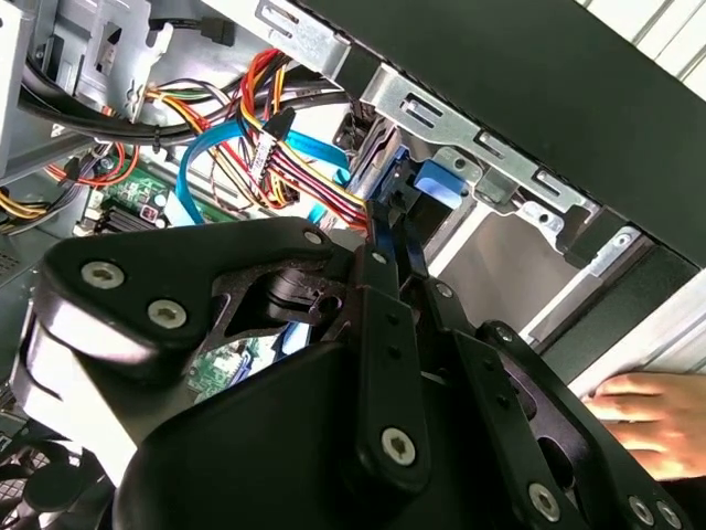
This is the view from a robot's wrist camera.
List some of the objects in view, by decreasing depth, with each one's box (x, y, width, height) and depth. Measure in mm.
- green circuit board: [188, 343, 58, 59], 384 mm
- green circuit board: [97, 166, 139, 57], 306 mm
- multicolored wire bundle: [0, 187, 79, 48], 270 mm
- black cable connector: [201, 18, 35, 29], 263 mm
- black cable connector: [64, 157, 17, 26], 259 mm
- black cable: [149, 18, 53, 13], 221 mm
- black cable: [158, 77, 182, 29], 212 mm
- black cable: [159, 66, 179, 39], 212 mm
- blue flat cable: [175, 123, 175, 101], 187 mm

